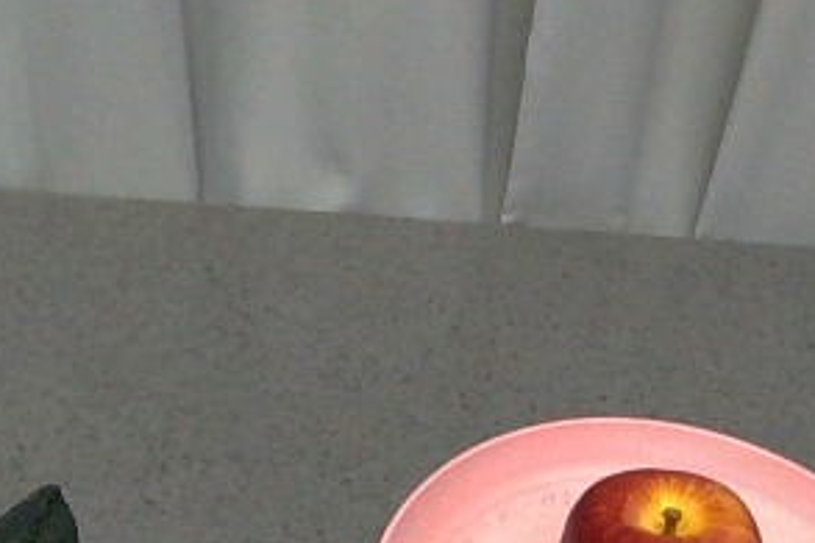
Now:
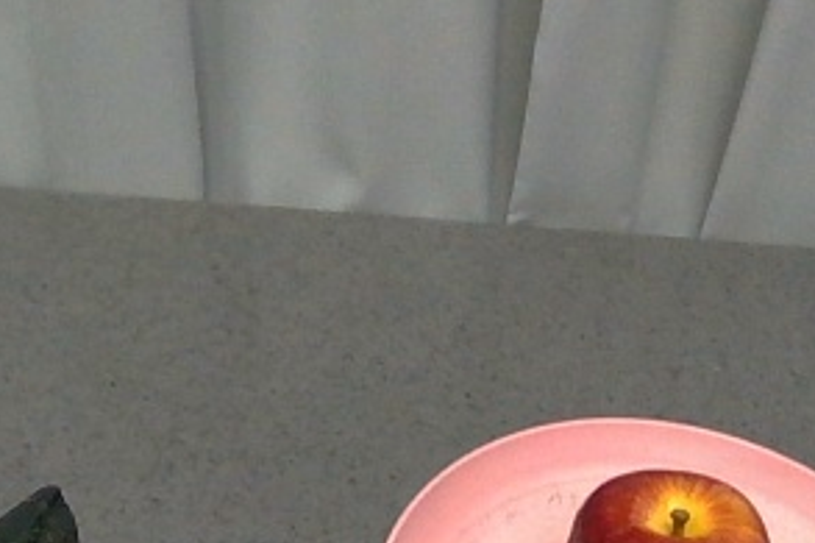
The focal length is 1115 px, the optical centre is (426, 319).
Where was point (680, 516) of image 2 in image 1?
[672, 515]
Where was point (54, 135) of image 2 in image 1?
[48, 136]
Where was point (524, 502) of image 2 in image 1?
[517, 502]
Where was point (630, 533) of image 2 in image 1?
[622, 532]
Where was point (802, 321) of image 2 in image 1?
[796, 319]
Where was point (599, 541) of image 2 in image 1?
[591, 540]
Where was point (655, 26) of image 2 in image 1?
[647, 25]
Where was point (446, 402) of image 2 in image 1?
[440, 402]
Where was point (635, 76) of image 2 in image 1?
[628, 75]
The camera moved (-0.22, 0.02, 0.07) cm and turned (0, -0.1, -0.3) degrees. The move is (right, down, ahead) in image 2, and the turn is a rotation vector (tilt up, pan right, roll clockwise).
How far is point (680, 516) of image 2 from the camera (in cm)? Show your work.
Match in image 1: (672, 515)
Lens distortion: small
Corrected for the turn = (672, 515) rotated by (0, 0.1, 0.3) degrees = (673, 516)
Parallax in x = 673 − 680 = -7 px, too small to triangulate
Estimated depth ≈ 39.4 cm
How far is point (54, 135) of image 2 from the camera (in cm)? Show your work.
Match in image 1: (48, 136)
Lens distortion: small
Corrected for the turn = (48, 136) rotated by (0, 0.1, 0.3) degrees = (51, 134)
Parallax in x = 51 − 54 = -3 px, too small to triangulate
Estimated depth ≈ 72.4 cm
